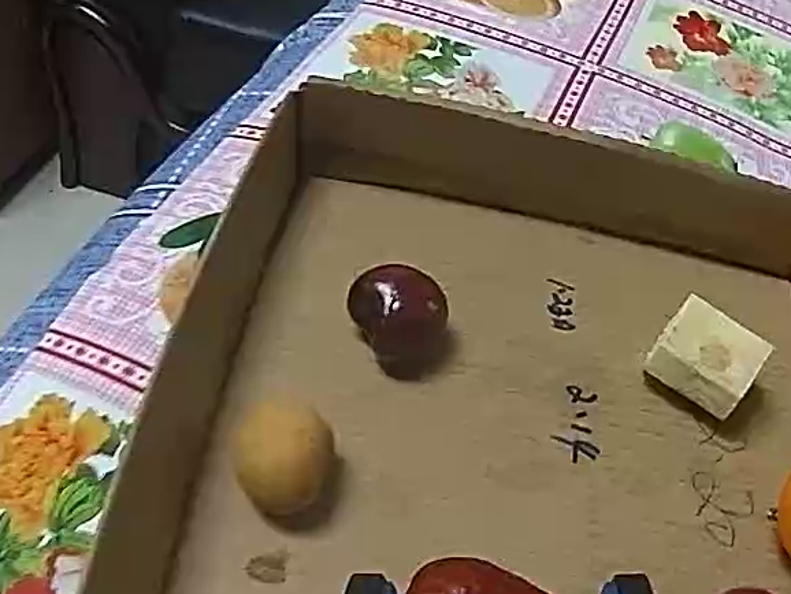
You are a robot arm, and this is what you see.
Suppose the photo fades out column by column, beginning on the left. Is the pale cut cube seen at (x=706, y=357) gone before the middle of the picture?

no

For a loop over y counting down from height-1 in top-left-origin pixel coordinates, which is reached first, the tan round fruit seen at (x=286, y=457) or the pale cut cube seen at (x=706, y=357)?

the tan round fruit

Putting the pale cut cube seen at (x=706, y=357) and the tan round fruit seen at (x=286, y=457) in a lunchbox without changing their sideways order in the image, on which side does the pale cut cube seen at (x=706, y=357) end up: left or right?

right

Turn the image a quarter turn counterclockwise. Which of the tan round fruit seen at (x=286, y=457) or the pale cut cube seen at (x=706, y=357) would then be further left?

the pale cut cube

